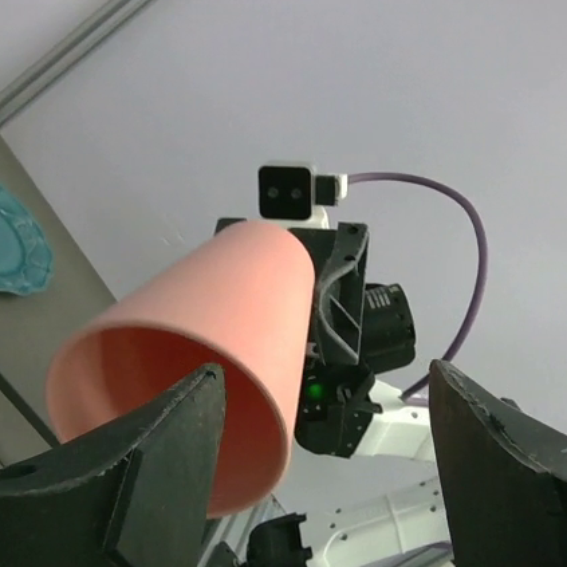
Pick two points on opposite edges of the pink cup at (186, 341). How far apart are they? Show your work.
True span: about 6.8 cm
Edges: (116, 305), (298, 399)
Span in pixels = sqrt((298 - 116)^2 + (399 - 305)^2) = 205 px
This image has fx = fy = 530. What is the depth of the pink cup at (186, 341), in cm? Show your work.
Depth = focal length * true span / span in pixels = 530 * 6.8 / 205 = 17.6 cm
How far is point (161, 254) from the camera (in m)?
0.865
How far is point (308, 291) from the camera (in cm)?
25.0
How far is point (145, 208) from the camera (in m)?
0.857
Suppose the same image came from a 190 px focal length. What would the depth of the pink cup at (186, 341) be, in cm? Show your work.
Depth = focal length * true span / span in pixels = 190 * 6.8 / 205 = 6.3 cm
